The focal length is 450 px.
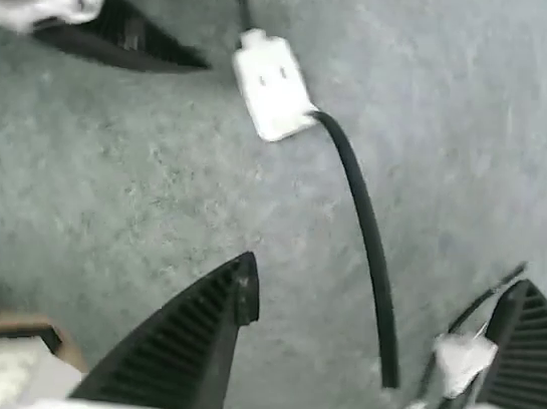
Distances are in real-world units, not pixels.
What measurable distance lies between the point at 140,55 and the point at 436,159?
0.19 metres

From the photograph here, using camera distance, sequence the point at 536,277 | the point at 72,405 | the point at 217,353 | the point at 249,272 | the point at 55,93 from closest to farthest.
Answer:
1. the point at 72,405
2. the point at 217,353
3. the point at 249,272
4. the point at 55,93
5. the point at 536,277

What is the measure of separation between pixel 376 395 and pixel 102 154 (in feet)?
0.76

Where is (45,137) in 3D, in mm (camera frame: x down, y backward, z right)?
(-34, -238, -116)

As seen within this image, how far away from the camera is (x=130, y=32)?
0.18m

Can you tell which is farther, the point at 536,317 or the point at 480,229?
the point at 480,229

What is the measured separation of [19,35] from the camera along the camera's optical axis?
227 mm

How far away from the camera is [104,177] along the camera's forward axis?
246mm

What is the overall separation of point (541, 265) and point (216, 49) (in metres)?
0.26

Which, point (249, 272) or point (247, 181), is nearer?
point (249, 272)

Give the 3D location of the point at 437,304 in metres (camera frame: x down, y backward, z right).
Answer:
(0.068, -0.302, 0.111)

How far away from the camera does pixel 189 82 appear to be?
24.6cm

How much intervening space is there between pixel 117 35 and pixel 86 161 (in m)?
0.09

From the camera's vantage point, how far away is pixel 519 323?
9.9cm

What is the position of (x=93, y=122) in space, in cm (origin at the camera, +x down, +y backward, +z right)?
(-4.3, -24.1, -9.3)

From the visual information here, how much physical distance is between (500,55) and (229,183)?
0.19 metres

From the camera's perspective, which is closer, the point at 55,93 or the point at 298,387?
the point at 55,93

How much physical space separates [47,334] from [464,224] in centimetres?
25.7

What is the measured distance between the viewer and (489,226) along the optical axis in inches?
11.79

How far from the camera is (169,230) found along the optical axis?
258 millimetres

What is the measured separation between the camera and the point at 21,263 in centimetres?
24.6

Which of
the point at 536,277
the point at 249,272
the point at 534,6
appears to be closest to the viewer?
the point at 249,272

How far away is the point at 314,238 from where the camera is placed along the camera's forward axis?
0.28 m
